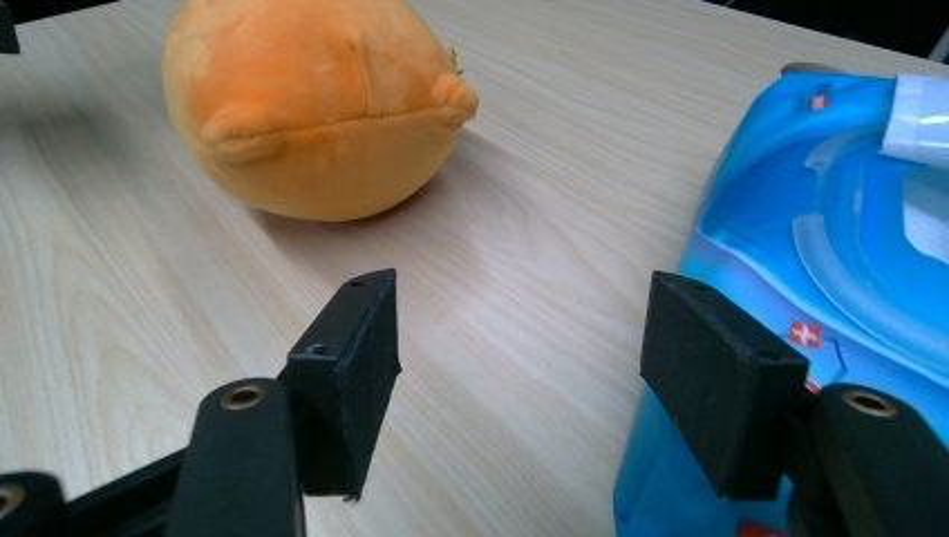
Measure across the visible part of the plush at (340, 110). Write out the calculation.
Physical size ≈ 12.4 cm
Endpoints: (168, 110), (475, 110)
Apparent size = 475 - 168 = 307 px
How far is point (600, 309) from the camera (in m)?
0.208
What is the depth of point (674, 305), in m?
0.090
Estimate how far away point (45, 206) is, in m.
0.266
